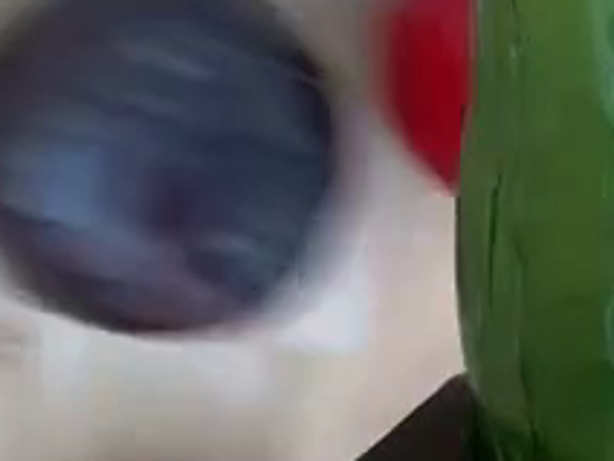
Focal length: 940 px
What's the z-distance of the spot at pixel (125, 282) from the camera?
Answer:
about 15.4cm
need distance the spot at pixel (125, 282) to the spot at pixel (490, 198)
Answer:
about 8.7cm
distance the spot at pixel (328, 201) and the spot at pixel (435, 320)
Answer:
about 7.6cm
Nearer to camera: the spot at pixel (143, 178), or the spot at pixel (490, 198)?
Answer:
the spot at pixel (490, 198)
